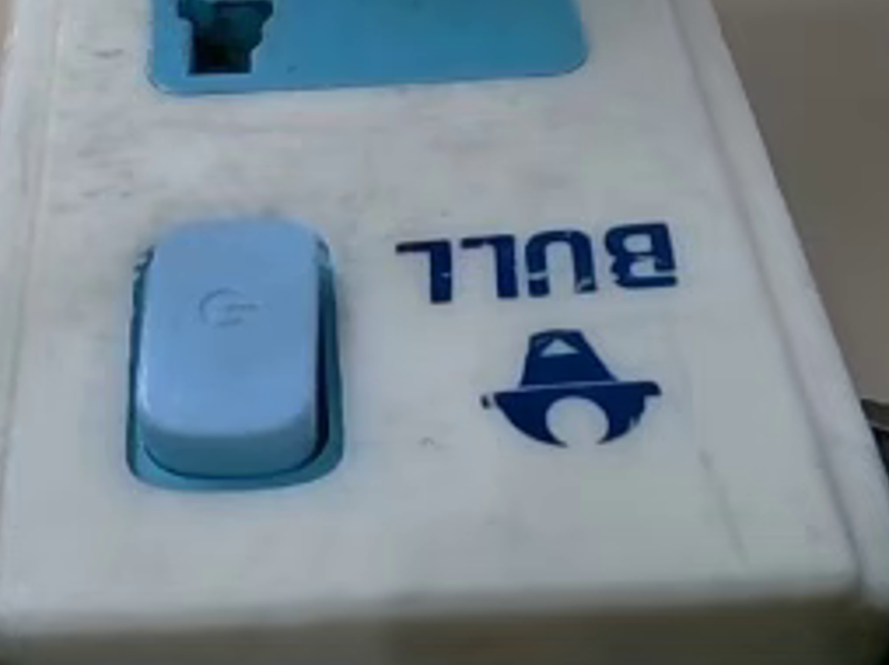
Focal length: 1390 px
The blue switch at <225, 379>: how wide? 0.4 inches.
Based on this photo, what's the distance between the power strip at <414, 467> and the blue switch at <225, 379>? 0.5 inches.
